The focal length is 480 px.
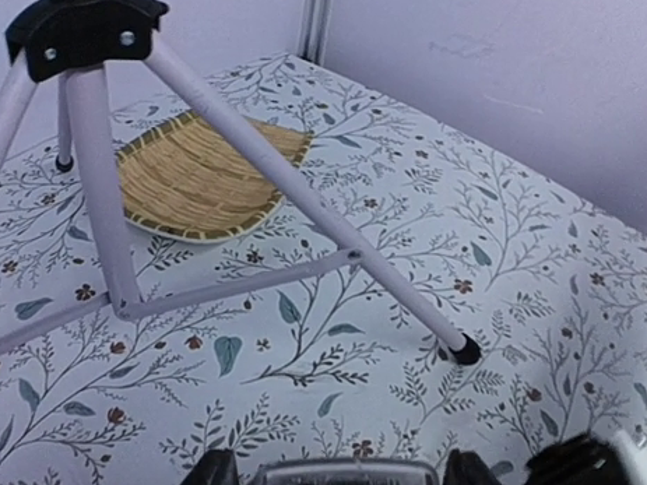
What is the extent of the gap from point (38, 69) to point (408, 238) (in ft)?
1.151

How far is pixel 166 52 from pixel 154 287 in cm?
22.5

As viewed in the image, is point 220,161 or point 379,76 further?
point 379,76

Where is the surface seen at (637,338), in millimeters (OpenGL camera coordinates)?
(299, -94, -380)

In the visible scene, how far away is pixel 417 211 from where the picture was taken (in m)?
0.469

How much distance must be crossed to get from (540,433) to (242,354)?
0.732 ft

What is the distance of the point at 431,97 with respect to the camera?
687 mm

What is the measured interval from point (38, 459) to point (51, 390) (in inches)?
1.97

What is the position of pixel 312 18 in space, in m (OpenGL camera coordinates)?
(-0.020, 0.364, -0.718)

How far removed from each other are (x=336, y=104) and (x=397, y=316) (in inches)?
13.76

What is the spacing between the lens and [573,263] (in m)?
0.448

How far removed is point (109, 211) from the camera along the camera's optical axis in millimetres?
222

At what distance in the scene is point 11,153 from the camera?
0.442 meters

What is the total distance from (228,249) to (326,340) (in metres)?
0.118

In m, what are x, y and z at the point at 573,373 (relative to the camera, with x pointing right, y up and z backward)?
(0.205, -0.109, -0.345)

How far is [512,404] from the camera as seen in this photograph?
0.319m

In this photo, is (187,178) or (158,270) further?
(187,178)

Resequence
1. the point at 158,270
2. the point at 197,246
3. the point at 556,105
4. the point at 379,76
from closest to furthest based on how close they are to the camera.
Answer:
the point at 158,270 < the point at 197,246 < the point at 556,105 < the point at 379,76

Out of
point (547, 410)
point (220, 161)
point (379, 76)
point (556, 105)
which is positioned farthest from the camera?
point (379, 76)

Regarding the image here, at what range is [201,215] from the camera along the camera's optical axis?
408mm

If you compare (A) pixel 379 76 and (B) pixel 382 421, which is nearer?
(B) pixel 382 421

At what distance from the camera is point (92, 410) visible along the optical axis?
0.896 ft

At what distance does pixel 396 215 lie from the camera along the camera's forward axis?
46.0 centimetres
